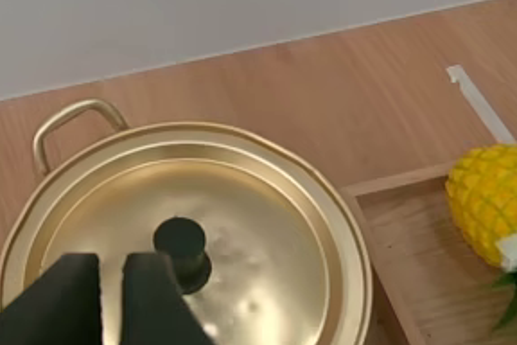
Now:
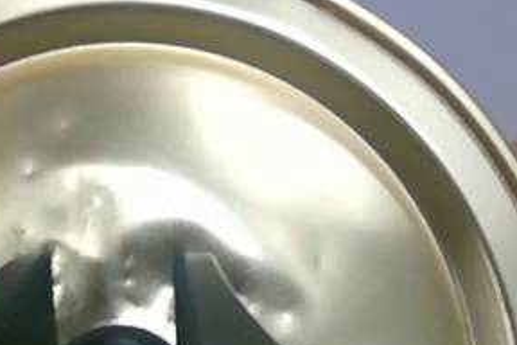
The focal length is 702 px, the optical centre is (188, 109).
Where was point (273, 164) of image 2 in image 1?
out of view
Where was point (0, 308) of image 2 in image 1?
on the gripper
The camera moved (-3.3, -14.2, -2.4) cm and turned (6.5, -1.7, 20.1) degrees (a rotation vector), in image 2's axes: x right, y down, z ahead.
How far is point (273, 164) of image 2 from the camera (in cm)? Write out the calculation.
In image 1: out of view, so can't triangulate
Depth ≈ 14.8 cm
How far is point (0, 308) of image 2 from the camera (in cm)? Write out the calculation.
In image 1: it moves with the camera, so can't triangulate
Depth ≈ 9.7 cm
